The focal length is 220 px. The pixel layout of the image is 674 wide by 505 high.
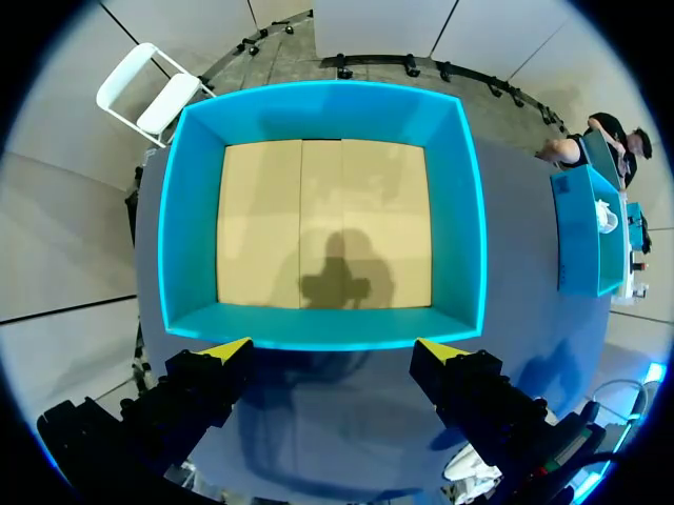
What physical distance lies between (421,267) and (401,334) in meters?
0.15

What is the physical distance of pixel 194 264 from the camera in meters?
0.27

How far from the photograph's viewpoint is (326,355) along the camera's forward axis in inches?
13.54

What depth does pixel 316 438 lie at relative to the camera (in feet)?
1.13

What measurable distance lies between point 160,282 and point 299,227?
217 millimetres

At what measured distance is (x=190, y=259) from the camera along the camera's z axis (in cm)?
26.2

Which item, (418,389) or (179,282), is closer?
(179,282)

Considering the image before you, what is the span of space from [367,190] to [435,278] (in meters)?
0.18

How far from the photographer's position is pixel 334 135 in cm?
32.7

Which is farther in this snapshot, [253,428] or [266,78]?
[266,78]

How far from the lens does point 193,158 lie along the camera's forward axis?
247 millimetres

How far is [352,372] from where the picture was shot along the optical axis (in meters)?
0.34

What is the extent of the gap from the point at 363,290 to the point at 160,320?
41.1cm

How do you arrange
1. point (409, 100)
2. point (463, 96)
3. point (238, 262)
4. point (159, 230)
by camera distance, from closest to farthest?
point (159, 230) → point (409, 100) → point (238, 262) → point (463, 96)

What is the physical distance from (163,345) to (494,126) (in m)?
2.11

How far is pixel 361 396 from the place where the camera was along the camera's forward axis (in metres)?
0.34

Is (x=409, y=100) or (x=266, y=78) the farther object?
(x=266, y=78)

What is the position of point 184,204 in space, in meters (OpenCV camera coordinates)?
(-0.202, -0.071, 0.244)

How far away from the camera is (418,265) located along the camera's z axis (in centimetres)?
34.2

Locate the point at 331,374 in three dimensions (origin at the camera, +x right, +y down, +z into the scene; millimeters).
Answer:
(-7, 199, 344)

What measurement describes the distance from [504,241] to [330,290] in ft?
1.16

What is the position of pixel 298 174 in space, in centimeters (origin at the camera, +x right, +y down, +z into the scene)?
(-5.9, -13.5, 33.8)

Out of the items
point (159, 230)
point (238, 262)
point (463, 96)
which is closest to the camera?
point (159, 230)
